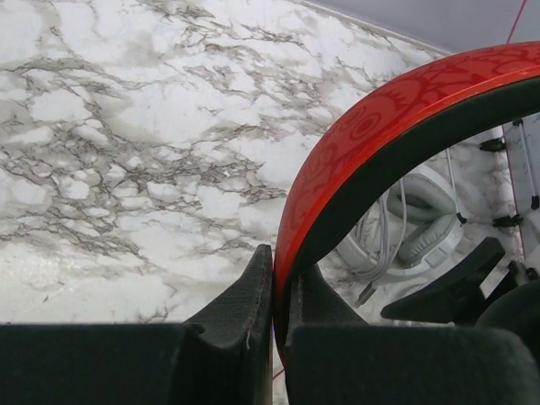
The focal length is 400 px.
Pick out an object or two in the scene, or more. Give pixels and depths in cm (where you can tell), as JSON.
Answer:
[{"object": "light grey headphones", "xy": [428, 226], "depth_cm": 56.7}, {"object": "band", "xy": [392, 115]}]

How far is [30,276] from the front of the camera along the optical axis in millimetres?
423

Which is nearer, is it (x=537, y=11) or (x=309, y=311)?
(x=309, y=311)

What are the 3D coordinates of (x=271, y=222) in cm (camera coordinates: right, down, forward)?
(0.3, 2.7, 53.9)

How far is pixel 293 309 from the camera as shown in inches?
3.33

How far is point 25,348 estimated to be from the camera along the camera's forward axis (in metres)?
0.034

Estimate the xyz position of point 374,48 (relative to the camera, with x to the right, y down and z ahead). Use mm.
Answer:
(187, -275, 692)

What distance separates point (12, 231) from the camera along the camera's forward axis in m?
0.426

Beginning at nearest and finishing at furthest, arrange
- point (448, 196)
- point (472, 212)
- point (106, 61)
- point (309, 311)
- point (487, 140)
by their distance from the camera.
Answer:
1. point (309, 311)
2. point (106, 61)
3. point (448, 196)
4. point (472, 212)
5. point (487, 140)

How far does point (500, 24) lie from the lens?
2.314 ft

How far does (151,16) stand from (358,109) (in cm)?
51.9

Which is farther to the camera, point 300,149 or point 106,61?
point 300,149

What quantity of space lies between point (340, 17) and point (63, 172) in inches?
19.73

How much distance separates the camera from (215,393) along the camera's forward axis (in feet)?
0.152

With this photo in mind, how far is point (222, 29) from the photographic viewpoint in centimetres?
57.8

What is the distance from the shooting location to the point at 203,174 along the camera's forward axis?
518 mm

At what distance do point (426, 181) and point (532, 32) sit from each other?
272 mm

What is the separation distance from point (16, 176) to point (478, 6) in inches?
29.32
